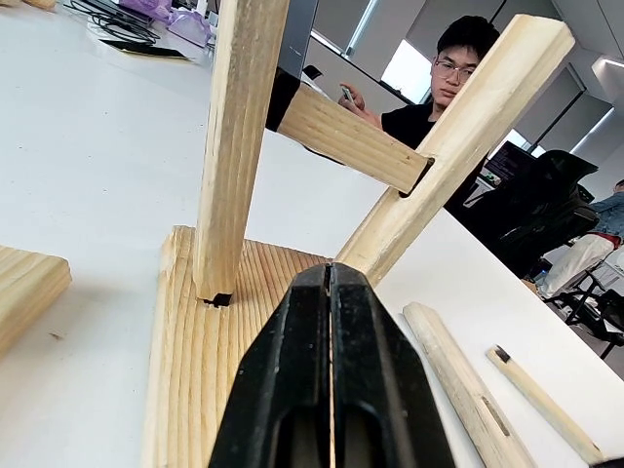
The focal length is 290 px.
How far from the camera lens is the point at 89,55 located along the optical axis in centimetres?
38.0

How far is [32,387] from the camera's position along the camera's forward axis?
115 mm

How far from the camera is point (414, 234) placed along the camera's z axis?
195 millimetres

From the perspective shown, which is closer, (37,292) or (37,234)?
(37,292)

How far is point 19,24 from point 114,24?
22.8 centimetres

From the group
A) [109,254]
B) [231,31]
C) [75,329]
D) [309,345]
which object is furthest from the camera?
[109,254]

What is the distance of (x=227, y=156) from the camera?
0.411 ft

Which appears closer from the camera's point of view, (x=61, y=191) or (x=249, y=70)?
(x=249, y=70)

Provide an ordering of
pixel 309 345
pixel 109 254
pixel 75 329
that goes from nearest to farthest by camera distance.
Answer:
pixel 309 345 < pixel 75 329 < pixel 109 254

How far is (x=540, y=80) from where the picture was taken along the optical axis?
16.4cm

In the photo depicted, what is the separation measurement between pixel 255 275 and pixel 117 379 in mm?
91

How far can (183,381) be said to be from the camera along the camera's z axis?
0.13 m

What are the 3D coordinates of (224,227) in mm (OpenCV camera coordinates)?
(-47, -12, 142)

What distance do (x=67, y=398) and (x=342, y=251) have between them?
0.547 feet

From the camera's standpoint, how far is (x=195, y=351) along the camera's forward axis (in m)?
0.14

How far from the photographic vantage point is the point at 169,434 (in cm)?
11.2

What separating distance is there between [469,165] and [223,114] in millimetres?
143

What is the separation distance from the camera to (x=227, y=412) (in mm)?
55

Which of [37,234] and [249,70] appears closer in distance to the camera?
[249,70]

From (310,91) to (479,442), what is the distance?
0.806ft

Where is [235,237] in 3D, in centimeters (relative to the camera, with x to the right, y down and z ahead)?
(-4.3, -0.8, 14.7)

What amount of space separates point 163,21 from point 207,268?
79.0 centimetres

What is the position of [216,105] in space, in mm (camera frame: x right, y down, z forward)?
(-41, -58, 117)
